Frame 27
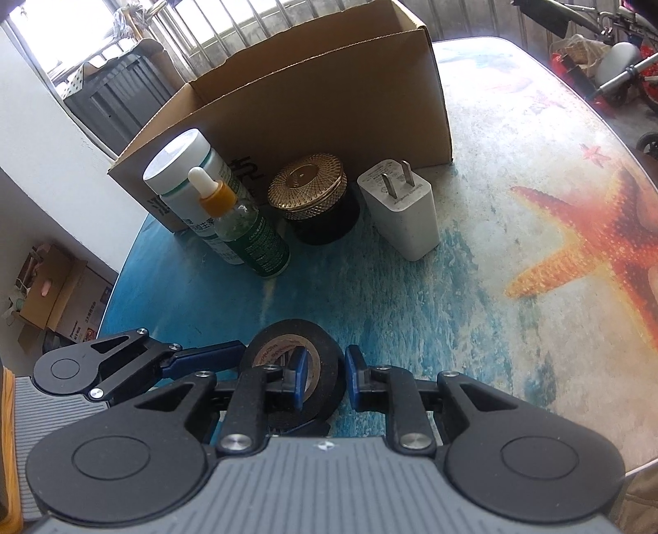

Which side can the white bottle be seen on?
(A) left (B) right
A
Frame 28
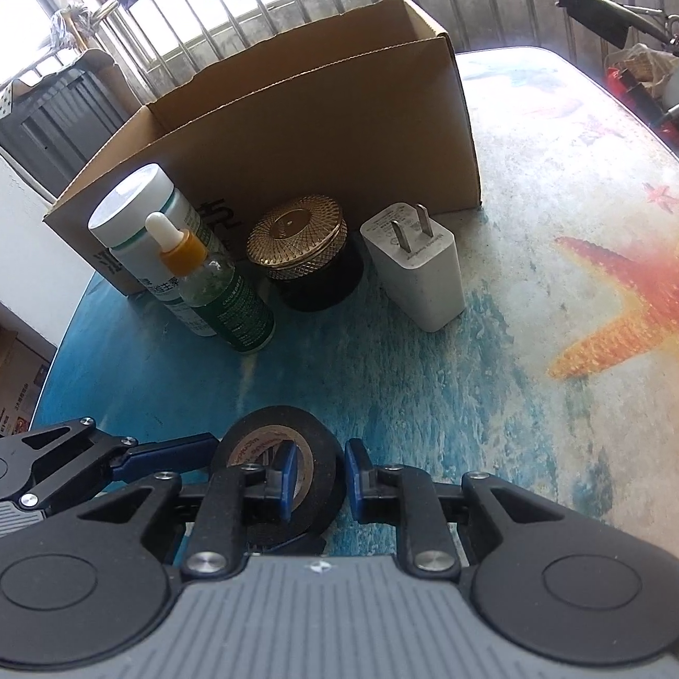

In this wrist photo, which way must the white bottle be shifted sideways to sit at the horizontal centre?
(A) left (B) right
B
